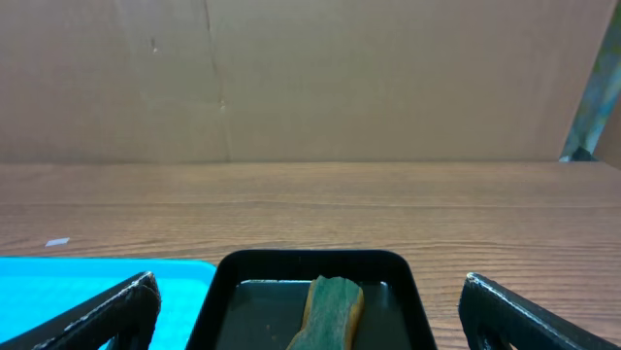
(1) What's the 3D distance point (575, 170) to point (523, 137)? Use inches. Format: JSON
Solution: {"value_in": 4.1}
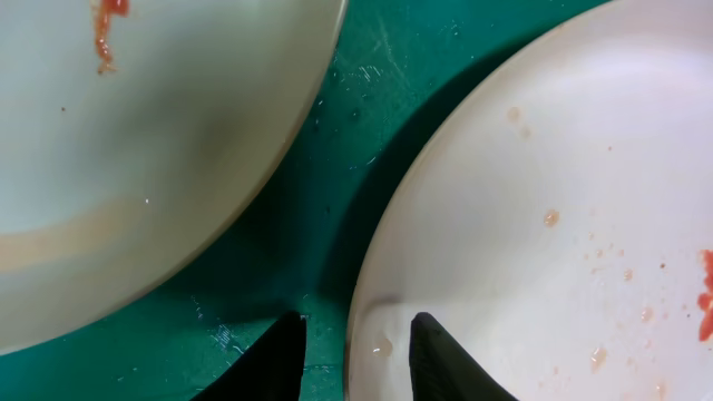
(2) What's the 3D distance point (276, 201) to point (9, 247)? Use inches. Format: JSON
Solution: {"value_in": 2.5}
